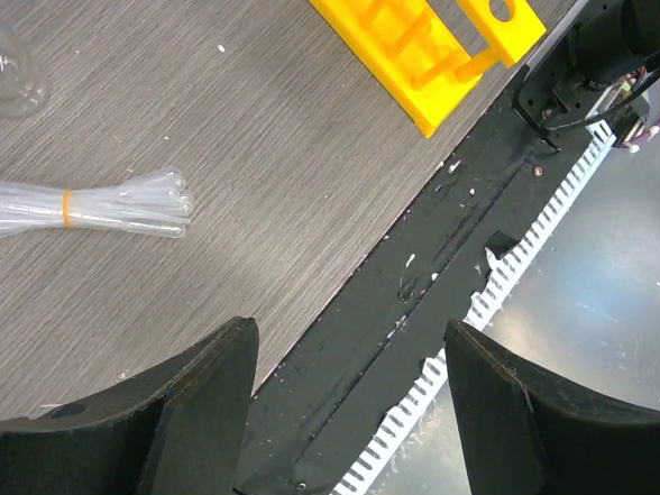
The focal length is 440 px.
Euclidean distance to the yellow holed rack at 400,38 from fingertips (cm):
27
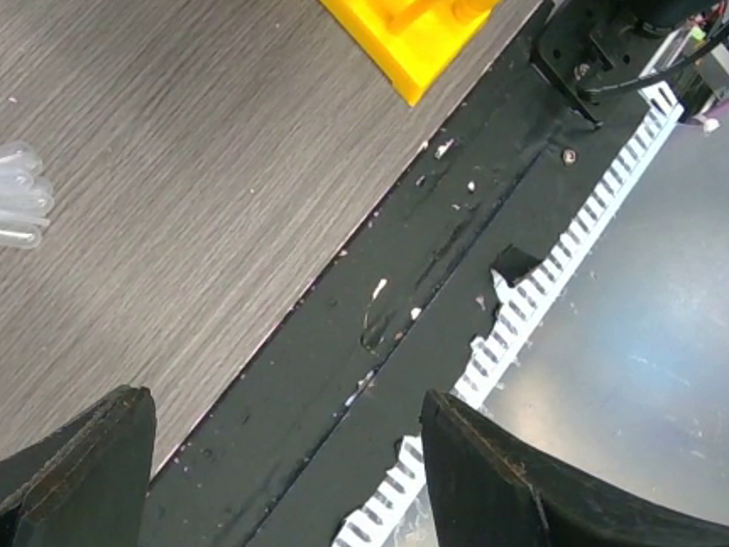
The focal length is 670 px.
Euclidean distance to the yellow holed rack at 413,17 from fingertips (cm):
29
